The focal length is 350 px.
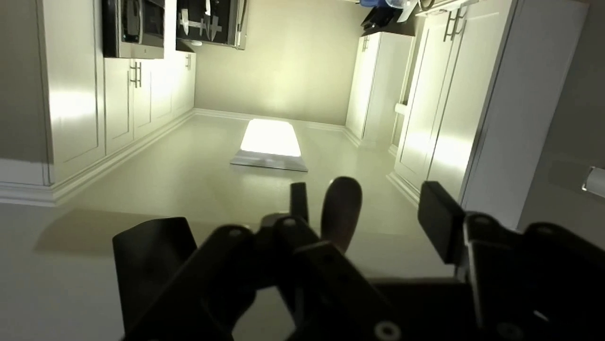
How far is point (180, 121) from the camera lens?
3.410m

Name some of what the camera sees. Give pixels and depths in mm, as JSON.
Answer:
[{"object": "blurred dark brown knob", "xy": [341, 210], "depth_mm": 151}]

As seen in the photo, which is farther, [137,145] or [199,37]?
[199,37]

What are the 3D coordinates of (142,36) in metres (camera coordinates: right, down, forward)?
(-0.960, -0.800, 2.056)

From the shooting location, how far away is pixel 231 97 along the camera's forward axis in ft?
13.374

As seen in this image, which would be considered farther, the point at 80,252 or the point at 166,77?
the point at 166,77

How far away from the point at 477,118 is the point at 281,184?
1152 mm

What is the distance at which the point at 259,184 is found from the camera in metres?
2.139

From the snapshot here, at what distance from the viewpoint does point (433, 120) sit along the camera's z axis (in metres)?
2.089

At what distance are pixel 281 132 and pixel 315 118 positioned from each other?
3.270 feet

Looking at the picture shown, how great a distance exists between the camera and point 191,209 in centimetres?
163.0

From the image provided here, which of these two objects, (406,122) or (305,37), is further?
(305,37)

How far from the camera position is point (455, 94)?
1.854 m

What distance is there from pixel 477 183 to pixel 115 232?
1.600 m

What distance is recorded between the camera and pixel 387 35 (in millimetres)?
3400

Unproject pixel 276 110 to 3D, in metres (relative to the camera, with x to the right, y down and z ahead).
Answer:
(-0.341, -0.738, 4.174)

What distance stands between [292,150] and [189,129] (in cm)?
108.3

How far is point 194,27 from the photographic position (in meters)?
3.058
